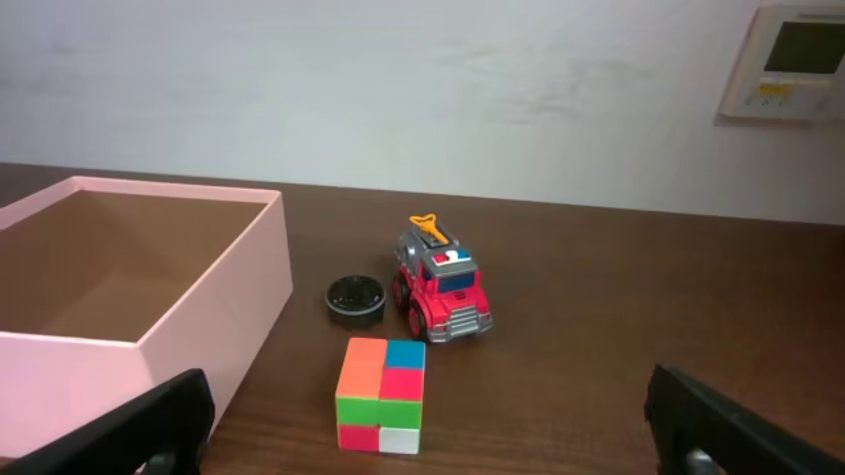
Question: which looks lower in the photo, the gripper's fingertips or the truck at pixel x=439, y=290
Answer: The gripper's fingertips are lower in the photo.

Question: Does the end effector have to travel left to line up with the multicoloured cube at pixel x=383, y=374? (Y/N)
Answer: Y

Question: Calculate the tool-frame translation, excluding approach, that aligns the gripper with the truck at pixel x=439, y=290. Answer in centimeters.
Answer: Aligning the claw with the truck at pixel x=439, y=290 in the end effector's frame takes 1.5 cm right and 11.1 cm down.

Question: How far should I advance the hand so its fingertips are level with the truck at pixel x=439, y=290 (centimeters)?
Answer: Along where the gripper points, the separation between its tips and the truck at pixel x=439, y=290 is 22.2 cm.

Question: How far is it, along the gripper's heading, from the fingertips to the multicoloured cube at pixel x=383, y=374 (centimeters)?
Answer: The along-axis distance from the fingertips to the multicoloured cube at pixel x=383, y=374 works out to 13.1 cm.

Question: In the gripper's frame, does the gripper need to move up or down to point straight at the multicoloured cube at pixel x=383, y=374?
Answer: In the end effector's frame, the vertical direction toward the multicoloured cube at pixel x=383, y=374 is down.

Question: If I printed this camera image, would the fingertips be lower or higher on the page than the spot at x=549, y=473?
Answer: In the camera image, the fingertips appear higher than the spot at x=549, y=473.

